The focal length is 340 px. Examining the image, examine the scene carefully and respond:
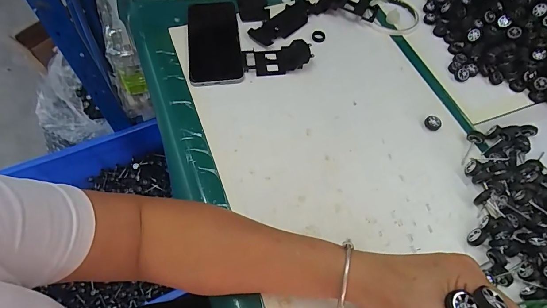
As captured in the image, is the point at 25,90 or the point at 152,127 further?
the point at 25,90

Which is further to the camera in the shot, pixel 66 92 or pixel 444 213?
pixel 66 92

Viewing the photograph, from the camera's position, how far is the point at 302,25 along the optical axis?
52.3cm

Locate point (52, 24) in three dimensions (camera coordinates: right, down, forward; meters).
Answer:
(-0.431, -0.253, 0.659)

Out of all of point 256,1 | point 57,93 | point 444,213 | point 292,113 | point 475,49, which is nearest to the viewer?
point 444,213

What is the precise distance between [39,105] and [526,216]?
124.5 cm

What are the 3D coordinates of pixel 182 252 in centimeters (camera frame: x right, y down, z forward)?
(-8.0, 8.6, 29.8)

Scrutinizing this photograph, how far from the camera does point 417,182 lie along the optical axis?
40.5cm

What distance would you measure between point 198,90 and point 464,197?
36.3 cm

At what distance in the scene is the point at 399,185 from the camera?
0.40 meters

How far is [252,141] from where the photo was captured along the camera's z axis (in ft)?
1.38

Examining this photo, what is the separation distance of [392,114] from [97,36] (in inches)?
35.58

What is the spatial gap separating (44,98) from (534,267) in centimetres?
125.9

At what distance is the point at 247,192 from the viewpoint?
389mm

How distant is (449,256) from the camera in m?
0.25

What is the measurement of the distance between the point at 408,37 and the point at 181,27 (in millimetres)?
352

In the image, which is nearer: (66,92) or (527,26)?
(527,26)

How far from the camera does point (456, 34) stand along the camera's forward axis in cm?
51.9

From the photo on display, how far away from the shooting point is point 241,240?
0.30 metres

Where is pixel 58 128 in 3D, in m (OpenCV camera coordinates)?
(-0.664, -0.077, 1.044)

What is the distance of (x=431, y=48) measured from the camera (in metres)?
0.52

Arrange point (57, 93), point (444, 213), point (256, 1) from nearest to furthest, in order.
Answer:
point (444, 213) < point (256, 1) < point (57, 93)

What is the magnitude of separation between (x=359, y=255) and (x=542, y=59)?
0.42 m
